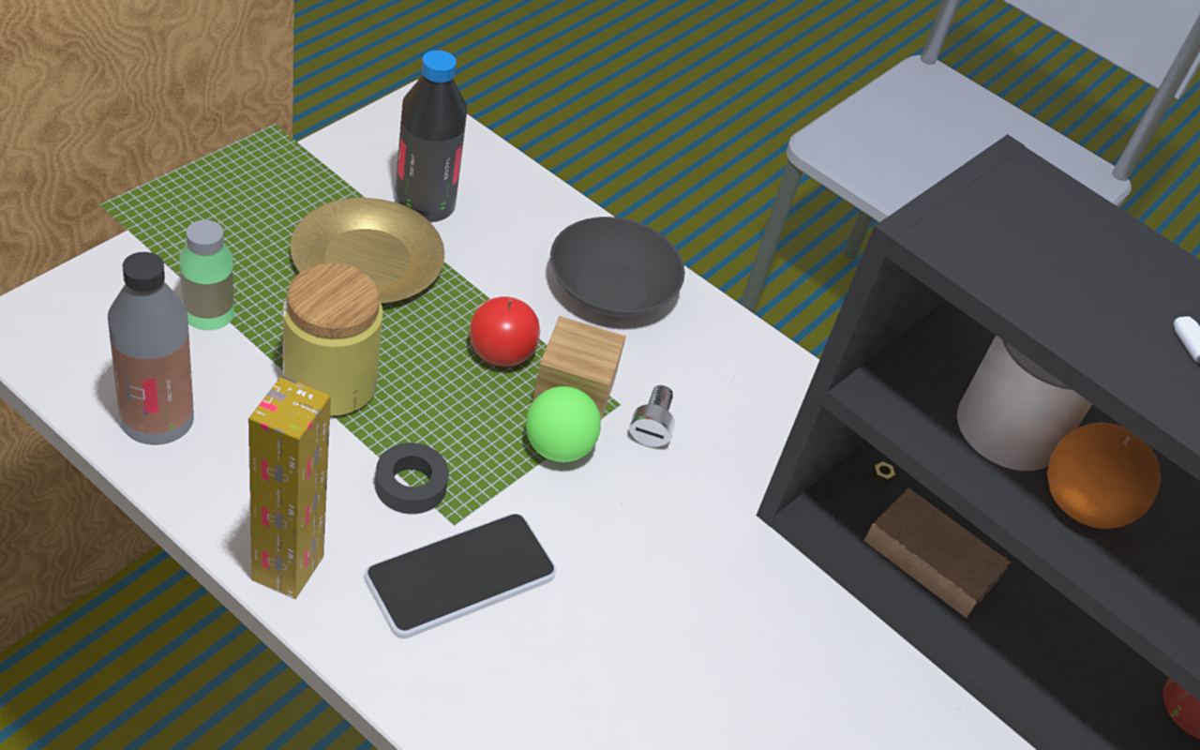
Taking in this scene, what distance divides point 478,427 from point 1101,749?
566 millimetres

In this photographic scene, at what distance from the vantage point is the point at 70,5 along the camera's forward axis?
1.409 metres

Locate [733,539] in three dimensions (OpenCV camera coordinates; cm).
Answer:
(11.2, 13.8, 121.6)

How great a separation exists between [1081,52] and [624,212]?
53.66 inches

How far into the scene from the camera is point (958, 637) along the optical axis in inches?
45.95

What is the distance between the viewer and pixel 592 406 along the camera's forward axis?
1213mm

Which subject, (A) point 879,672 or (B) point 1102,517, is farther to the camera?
(A) point 879,672

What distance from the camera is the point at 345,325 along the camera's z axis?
3.785ft

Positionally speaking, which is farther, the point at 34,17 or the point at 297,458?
the point at 34,17

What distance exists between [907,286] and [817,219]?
181.1cm

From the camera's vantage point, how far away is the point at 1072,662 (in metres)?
1.169

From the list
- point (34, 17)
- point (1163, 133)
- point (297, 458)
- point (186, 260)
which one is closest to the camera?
point (297, 458)

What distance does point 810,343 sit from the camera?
263.1 centimetres

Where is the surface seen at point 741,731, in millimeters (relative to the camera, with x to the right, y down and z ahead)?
(107, 270, 1095)

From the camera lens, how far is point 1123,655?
1182mm

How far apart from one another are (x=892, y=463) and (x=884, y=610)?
15.7 centimetres

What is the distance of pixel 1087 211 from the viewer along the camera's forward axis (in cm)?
104.4
